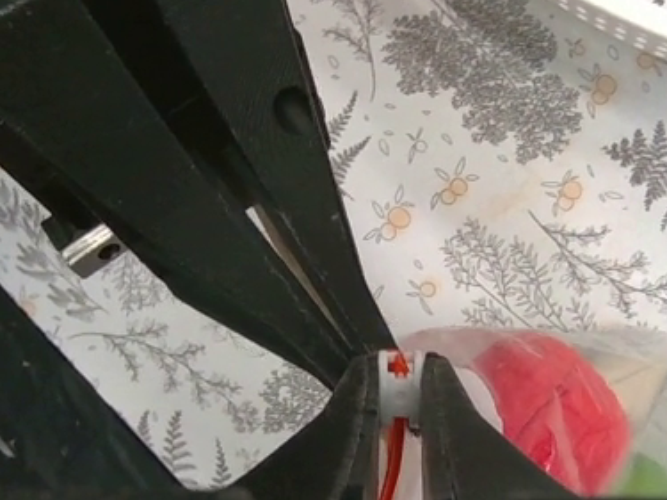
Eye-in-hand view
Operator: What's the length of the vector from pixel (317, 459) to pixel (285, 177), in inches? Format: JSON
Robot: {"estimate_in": 2.6}
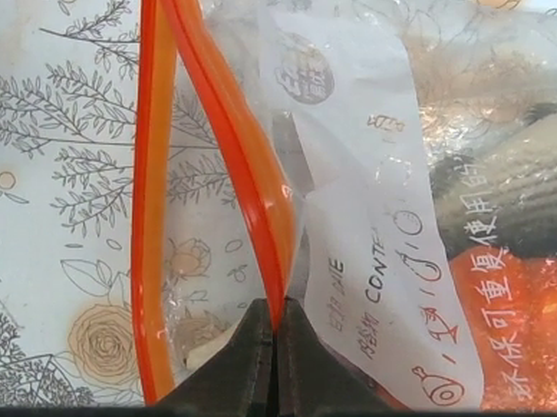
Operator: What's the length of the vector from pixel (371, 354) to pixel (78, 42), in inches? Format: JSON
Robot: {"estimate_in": 7.4}
